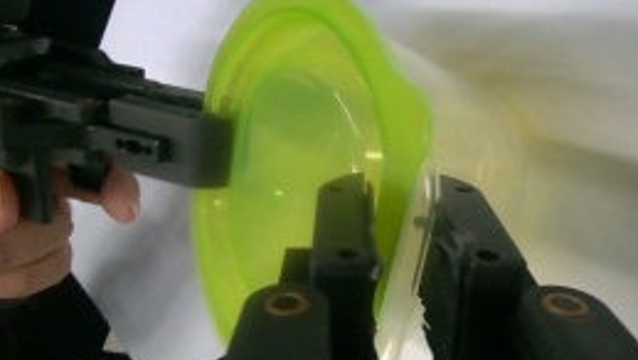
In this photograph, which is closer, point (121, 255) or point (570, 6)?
point (570, 6)

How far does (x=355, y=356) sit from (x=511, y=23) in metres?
0.14

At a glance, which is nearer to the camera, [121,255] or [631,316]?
[631,316]

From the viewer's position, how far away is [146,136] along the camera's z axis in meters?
0.17

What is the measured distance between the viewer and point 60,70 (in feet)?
0.68

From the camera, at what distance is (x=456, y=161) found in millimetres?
160

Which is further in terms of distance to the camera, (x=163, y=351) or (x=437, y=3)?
(x=163, y=351)

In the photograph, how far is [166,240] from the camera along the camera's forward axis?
0.32 m

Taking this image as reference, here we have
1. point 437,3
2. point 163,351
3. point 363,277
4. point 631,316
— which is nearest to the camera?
point 363,277

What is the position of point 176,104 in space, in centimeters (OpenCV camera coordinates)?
(-4.8, -2.5, 18.2)

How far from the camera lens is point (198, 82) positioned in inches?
13.16

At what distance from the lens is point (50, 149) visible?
6.92 inches

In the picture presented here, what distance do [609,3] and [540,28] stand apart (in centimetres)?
2.1

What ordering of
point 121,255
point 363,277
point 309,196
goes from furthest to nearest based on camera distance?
point 121,255 → point 309,196 → point 363,277

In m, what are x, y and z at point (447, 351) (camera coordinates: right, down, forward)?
(0.019, 0.025, 0.078)

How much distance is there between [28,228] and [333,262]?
0.20 meters

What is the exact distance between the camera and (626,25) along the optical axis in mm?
144

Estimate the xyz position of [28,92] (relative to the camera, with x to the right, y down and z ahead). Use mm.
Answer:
(-96, -29, 181)

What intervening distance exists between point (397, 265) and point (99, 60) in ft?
0.59

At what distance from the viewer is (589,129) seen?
14.5cm

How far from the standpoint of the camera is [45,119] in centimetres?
17.7

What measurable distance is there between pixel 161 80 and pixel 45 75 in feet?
0.58

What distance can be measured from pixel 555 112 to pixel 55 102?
0.511 feet
